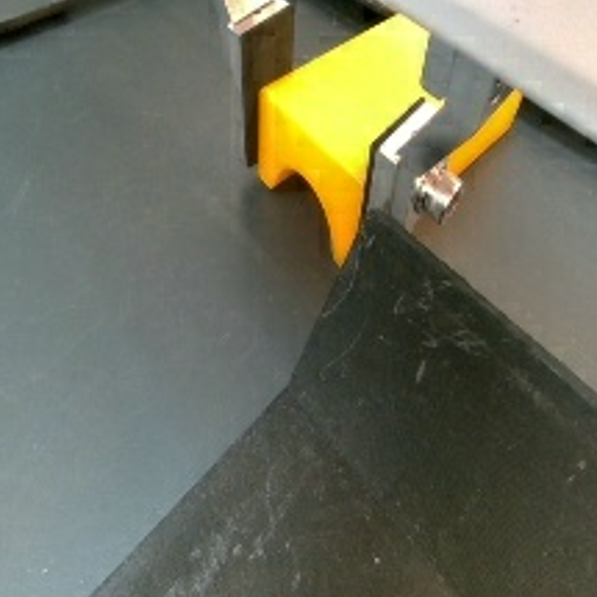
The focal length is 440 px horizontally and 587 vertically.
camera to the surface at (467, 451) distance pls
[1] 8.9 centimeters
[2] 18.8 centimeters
[1]
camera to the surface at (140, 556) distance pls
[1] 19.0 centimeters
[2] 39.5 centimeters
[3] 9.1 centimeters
[3]
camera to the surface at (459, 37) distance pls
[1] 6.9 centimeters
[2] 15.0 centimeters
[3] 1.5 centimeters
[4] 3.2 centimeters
[1]
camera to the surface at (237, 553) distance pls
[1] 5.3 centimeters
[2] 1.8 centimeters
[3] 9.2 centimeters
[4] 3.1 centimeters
[3]
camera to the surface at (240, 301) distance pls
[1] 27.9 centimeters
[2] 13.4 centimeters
[2]
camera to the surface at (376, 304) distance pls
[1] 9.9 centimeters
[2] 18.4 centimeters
[1]
